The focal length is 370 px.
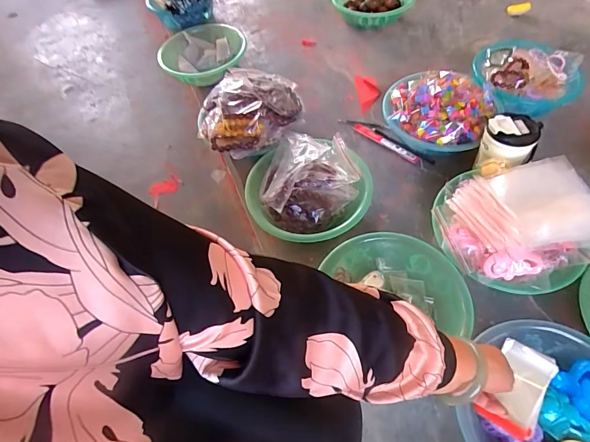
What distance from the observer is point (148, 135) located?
133.1 cm

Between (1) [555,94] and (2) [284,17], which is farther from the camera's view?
(2) [284,17]

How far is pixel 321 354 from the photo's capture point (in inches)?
11.97

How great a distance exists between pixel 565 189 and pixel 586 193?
34 mm

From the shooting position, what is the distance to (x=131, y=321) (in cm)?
20.1

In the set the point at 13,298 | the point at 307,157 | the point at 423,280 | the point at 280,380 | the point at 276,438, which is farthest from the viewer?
the point at 307,157

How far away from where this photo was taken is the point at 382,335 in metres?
0.329

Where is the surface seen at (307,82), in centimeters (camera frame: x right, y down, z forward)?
(3.5, -37.6, 100.7)

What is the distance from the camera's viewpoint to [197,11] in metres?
1.271

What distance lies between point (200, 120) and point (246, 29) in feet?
1.727

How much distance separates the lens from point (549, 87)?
80.1cm

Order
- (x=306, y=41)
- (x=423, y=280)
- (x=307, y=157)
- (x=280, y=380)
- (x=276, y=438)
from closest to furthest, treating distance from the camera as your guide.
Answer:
1. (x=280, y=380)
2. (x=276, y=438)
3. (x=423, y=280)
4. (x=307, y=157)
5. (x=306, y=41)

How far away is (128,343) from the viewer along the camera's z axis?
0.208m

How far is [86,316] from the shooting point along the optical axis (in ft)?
0.617

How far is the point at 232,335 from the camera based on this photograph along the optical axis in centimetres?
25.3

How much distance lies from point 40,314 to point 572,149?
95.0cm

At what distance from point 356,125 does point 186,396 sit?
706 millimetres

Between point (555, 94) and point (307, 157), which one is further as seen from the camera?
point (555, 94)

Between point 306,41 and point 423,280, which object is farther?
point 306,41

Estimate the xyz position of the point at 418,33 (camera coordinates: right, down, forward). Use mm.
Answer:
(360, -546, 1079)

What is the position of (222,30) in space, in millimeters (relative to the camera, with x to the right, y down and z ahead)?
(-216, -573, 1112)

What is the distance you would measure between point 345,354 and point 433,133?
0.569 meters

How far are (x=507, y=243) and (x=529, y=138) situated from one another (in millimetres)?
232
